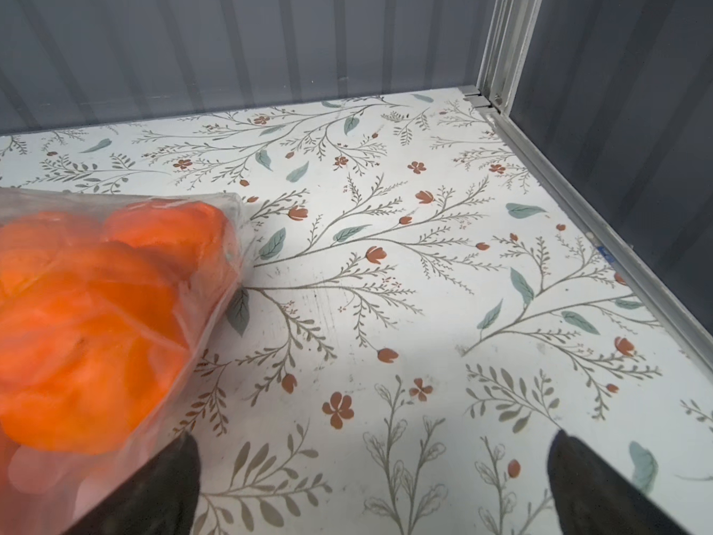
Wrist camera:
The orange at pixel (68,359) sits 136 mm from the camera.
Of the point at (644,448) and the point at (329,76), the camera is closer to the point at (644,448).
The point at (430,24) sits 414 mm from the camera.
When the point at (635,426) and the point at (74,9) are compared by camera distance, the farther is the point at (74,9).
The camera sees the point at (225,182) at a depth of 318 mm.
